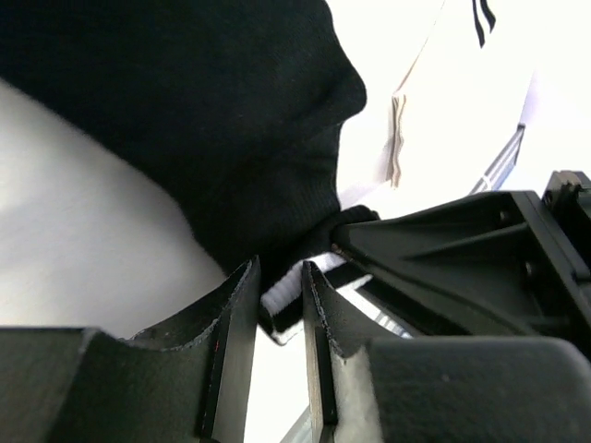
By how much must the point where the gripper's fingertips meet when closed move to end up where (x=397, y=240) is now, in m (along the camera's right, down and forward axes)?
(0.051, -0.010, 0.008)

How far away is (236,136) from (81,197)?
0.052 meters

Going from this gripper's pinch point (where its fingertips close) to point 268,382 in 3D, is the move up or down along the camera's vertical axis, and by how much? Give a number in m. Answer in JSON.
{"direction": "down", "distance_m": 0.074}

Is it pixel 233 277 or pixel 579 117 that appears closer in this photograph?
pixel 233 277

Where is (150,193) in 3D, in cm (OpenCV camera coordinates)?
(-4.4, -0.9, 11.0)

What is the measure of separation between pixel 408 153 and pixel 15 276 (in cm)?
21.7

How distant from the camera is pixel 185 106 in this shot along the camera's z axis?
107 mm

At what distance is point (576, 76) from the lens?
1.636 ft

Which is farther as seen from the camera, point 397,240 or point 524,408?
point 397,240

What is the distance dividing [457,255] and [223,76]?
111 mm

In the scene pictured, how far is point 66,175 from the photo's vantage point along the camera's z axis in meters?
0.090

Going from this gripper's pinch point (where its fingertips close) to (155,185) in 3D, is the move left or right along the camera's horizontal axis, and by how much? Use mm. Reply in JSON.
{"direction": "left", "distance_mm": 37}

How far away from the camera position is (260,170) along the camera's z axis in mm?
141

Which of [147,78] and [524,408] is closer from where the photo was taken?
[524,408]

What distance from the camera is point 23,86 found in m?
0.077

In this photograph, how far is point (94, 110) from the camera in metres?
0.089

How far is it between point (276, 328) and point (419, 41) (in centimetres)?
18.2

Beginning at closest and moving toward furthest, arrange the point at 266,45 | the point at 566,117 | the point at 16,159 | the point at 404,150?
the point at 16,159 → the point at 266,45 → the point at 404,150 → the point at 566,117

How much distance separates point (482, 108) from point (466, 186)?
97 mm

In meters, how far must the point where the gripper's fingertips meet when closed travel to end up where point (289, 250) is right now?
0.017

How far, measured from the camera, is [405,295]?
0.157m

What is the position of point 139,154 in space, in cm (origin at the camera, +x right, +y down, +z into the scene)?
(-4.4, -2.0, 10.2)

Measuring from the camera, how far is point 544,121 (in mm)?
559

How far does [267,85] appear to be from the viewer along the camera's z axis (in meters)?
0.128

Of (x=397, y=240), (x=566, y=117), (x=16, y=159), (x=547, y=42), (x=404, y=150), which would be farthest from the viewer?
(x=566, y=117)

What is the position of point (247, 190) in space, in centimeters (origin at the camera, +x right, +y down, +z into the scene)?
(-1.8, -1.3, 13.9)

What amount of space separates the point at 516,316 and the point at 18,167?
15.0cm
